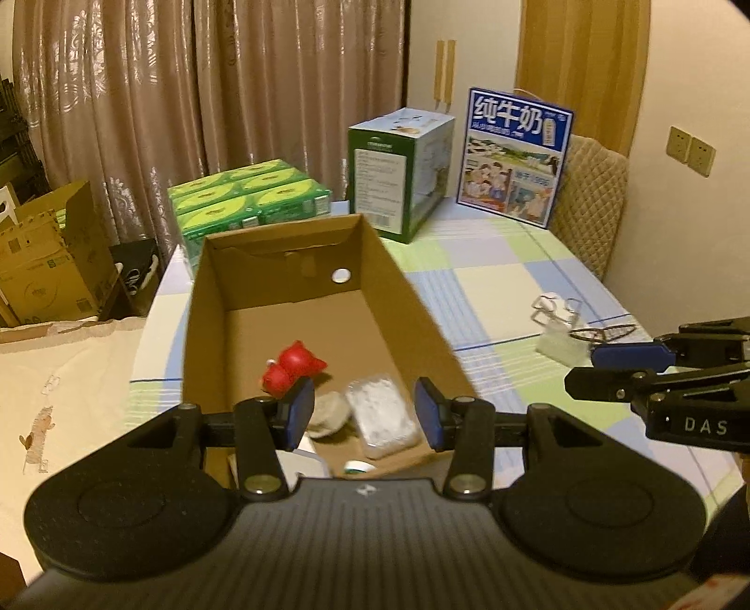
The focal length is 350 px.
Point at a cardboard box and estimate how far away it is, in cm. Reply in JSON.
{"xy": [264, 289], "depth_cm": 47.6}
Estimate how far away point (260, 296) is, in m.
0.482
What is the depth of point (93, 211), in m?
0.886
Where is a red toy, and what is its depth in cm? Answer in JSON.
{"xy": [295, 363], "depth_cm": 37.0}
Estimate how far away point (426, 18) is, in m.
0.966
